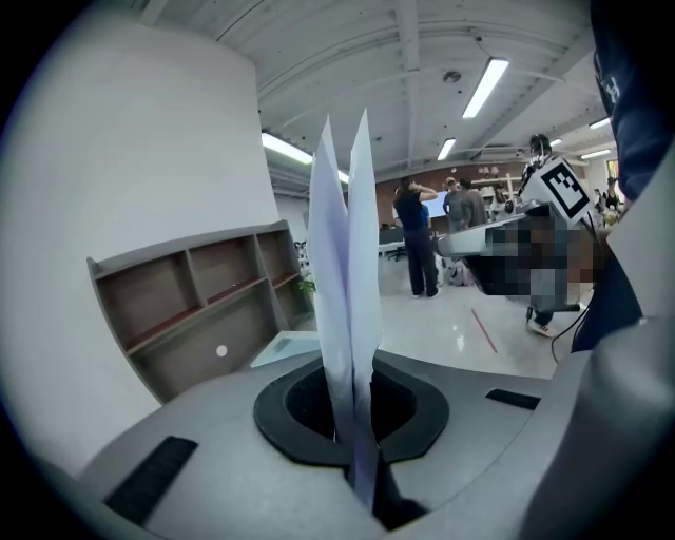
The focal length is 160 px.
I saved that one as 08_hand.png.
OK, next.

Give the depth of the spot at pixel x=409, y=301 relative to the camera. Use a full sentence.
The depth of the spot at pixel x=409, y=301 is 7.1ft.

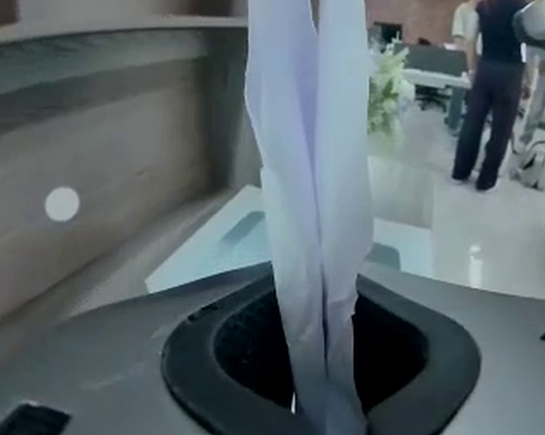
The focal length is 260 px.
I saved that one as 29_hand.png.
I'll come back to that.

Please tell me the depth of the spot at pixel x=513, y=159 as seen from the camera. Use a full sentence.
From where the picture was taken, the spot at pixel x=513, y=159 is about 5.8ft away.

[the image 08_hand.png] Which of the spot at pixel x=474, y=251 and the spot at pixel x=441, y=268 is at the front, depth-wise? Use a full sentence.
Between the spot at pixel x=474, y=251 and the spot at pixel x=441, y=268, the lens is nearest to the spot at pixel x=474, y=251.

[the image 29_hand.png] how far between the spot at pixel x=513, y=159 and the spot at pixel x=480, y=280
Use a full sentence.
Measured point to point, the spot at pixel x=513, y=159 and the spot at pixel x=480, y=280 are 5.0ft apart.

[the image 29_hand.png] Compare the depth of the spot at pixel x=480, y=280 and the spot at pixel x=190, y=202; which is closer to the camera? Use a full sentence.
For the spot at pixel x=480, y=280 versus the spot at pixel x=190, y=202, closer to the camera is the spot at pixel x=190, y=202.

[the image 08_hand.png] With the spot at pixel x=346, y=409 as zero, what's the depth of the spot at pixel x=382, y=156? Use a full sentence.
Compared with the spot at pixel x=346, y=409, the spot at pixel x=382, y=156 is farther from the lens by 11.5ft.

